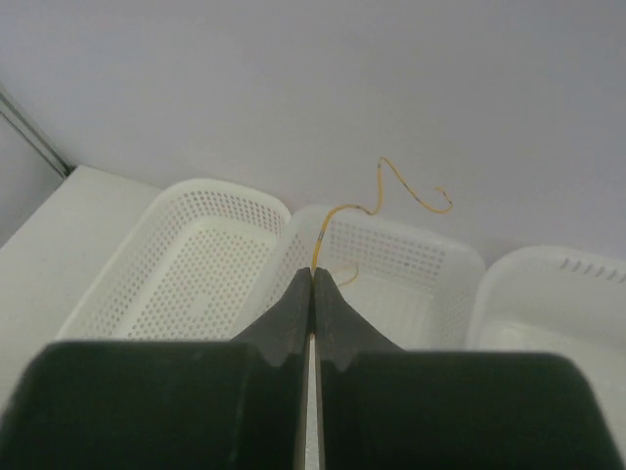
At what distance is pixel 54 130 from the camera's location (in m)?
0.719

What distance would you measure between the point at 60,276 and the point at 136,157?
0.243 meters

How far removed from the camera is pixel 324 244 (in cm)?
58.0

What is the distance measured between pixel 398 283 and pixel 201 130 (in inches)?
14.18

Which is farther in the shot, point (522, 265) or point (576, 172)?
point (522, 265)

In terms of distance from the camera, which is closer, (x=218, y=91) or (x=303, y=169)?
(x=218, y=91)

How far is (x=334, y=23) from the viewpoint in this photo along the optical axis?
1.075 feet

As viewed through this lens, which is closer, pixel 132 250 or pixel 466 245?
pixel 466 245

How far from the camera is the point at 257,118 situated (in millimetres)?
465

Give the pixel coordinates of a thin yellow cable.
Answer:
(322, 231)

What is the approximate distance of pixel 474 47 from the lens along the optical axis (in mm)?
298

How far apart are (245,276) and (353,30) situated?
39.5 centimetres

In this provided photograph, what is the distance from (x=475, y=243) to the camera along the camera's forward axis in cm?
48.7

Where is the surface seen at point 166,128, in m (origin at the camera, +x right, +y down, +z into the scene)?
(-0.218, -0.165, 0.562)

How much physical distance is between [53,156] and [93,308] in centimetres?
44.2

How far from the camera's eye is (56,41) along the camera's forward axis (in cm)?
49.9

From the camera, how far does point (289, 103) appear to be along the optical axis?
424 millimetres

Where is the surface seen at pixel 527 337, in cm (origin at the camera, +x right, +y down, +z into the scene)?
(29.3, 13.3, 51.9)
